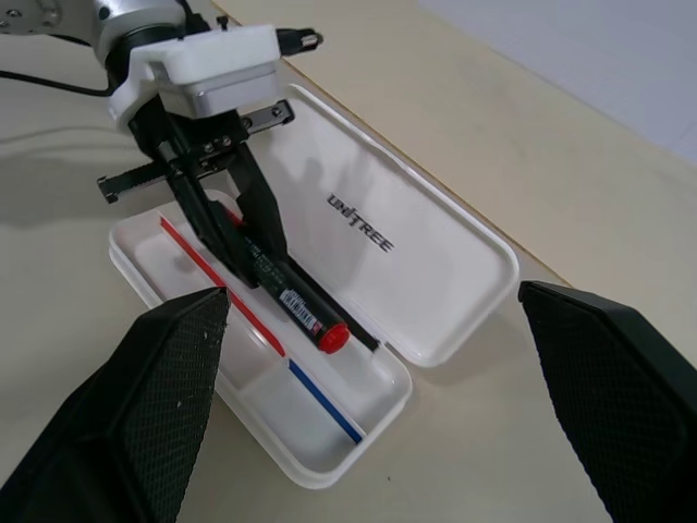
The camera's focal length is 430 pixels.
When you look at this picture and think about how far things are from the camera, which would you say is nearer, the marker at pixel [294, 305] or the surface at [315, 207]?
marker at pixel [294, 305]
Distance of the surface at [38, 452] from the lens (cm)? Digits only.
5.6
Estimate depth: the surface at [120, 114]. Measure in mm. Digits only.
197
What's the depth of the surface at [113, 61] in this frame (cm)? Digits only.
20.6
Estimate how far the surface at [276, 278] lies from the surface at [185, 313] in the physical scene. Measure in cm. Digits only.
14.8
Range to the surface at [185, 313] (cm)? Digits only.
8.0
